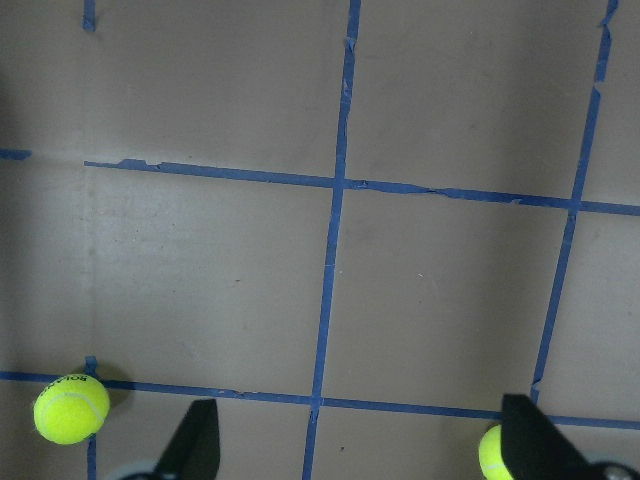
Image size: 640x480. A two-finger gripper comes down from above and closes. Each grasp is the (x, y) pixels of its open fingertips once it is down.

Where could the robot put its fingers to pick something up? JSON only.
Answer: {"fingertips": [[40, 378], [109, 432]]}

